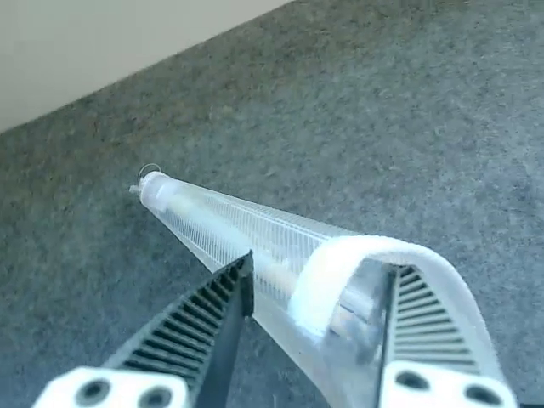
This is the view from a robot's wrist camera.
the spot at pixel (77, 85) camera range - 42 centimetres
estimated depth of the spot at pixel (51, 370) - 30 centimetres
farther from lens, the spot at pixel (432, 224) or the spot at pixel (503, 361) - the spot at pixel (432, 224)
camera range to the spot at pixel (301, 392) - 28 centimetres
